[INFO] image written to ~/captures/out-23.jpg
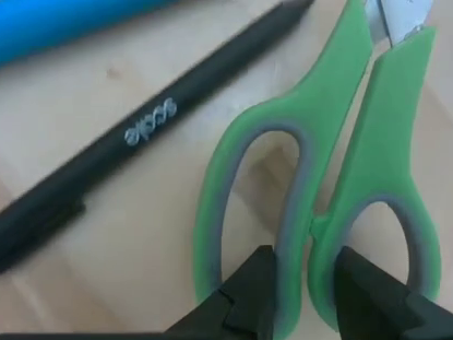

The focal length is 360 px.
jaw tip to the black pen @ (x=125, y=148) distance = 0.063 m
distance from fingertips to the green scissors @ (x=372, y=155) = 0.038 m
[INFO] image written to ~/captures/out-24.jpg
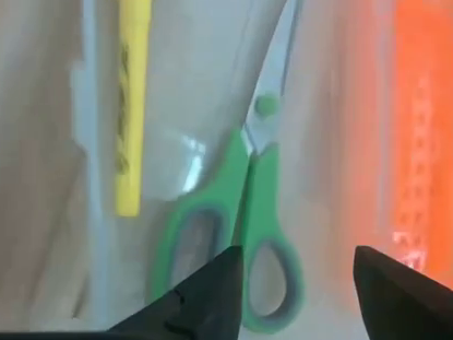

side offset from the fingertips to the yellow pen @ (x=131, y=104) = left by 0.064 m
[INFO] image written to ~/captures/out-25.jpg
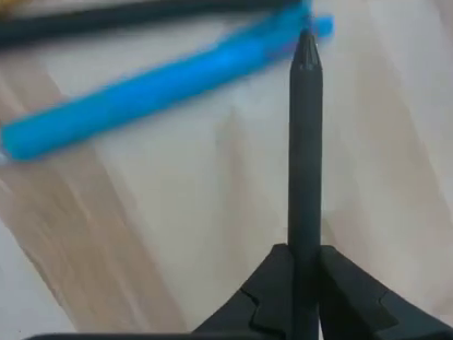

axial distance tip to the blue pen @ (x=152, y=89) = 0.041 m
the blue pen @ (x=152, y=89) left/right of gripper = left
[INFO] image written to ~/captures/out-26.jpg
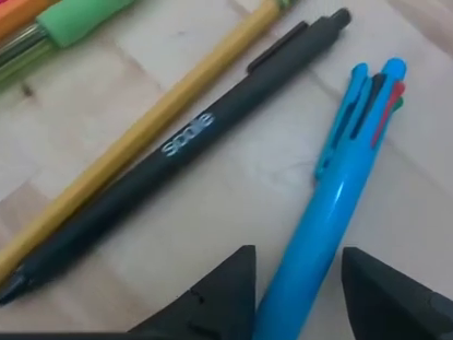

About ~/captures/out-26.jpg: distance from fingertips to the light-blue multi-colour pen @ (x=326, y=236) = 0.013 m
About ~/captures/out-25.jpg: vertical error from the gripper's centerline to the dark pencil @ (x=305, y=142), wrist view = up by 0.036 m
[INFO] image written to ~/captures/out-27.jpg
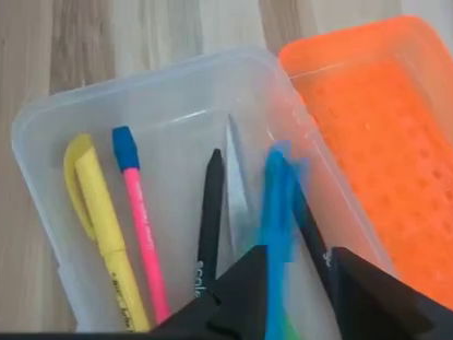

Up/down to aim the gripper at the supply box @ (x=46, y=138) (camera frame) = up
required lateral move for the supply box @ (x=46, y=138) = left
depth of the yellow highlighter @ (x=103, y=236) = 0.167 m
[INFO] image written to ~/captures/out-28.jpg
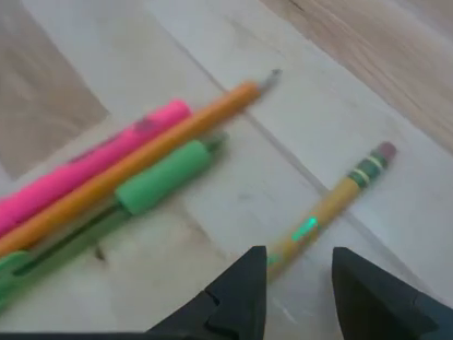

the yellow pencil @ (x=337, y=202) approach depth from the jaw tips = 0.021 m
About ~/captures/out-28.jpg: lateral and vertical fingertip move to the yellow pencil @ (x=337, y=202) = right by 0.014 m, up by 0.010 m
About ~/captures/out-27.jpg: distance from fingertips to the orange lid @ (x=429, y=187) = 0.169 m
